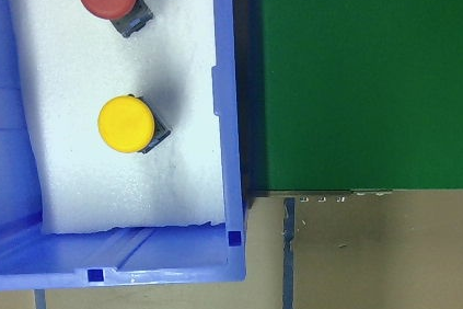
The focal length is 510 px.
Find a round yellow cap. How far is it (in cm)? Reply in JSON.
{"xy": [127, 122], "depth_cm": 34.6}
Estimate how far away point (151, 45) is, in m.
0.410
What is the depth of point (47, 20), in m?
0.407
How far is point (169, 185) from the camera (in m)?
0.431
